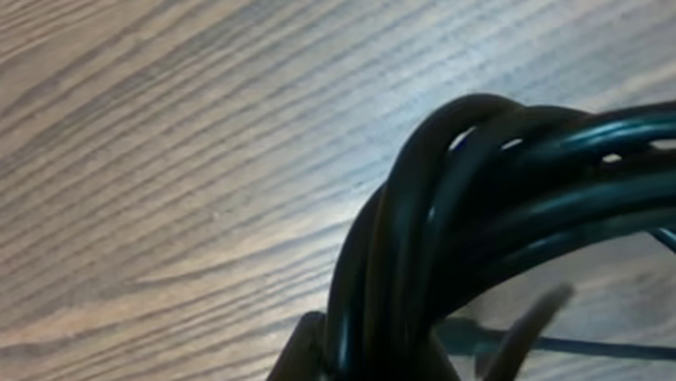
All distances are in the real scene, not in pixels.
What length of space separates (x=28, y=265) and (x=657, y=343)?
26.8 centimetres

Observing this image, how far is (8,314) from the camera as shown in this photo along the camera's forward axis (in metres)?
0.295

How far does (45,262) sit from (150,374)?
0.070 meters

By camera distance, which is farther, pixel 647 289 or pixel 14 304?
pixel 14 304

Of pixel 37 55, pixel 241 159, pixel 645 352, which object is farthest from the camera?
pixel 37 55

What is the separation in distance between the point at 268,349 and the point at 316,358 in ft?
0.649

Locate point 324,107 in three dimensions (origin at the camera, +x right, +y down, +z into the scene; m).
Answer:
(-0.005, -0.036, 0.270)

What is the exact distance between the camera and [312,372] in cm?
7.7

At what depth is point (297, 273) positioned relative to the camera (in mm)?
270

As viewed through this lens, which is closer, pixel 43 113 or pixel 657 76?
pixel 657 76

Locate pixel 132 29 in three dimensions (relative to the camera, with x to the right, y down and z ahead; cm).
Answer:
(-9.4, -7.4, 28.9)

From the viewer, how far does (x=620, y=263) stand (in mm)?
244

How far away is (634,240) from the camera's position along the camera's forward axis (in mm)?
244

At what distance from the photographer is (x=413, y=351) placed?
83 mm

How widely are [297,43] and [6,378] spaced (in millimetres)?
196

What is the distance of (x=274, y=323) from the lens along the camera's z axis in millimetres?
271

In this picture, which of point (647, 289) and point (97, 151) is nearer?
point (647, 289)

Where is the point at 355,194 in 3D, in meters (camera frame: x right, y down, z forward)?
(0.008, 0.001, 0.266)

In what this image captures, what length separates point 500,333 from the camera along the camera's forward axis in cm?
25.3

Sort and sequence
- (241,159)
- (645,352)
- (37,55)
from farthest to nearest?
(37,55) > (241,159) > (645,352)

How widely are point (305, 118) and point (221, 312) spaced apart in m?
0.089

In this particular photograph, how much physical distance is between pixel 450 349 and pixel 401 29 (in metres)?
0.133

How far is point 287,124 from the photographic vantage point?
27.3cm
